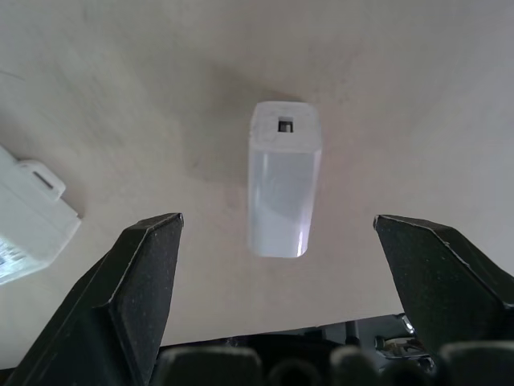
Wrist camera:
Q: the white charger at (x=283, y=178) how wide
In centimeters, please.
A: 2.2 centimeters
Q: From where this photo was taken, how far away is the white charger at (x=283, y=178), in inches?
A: 3.8 inches
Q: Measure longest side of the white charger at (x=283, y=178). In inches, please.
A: 2.2 inches
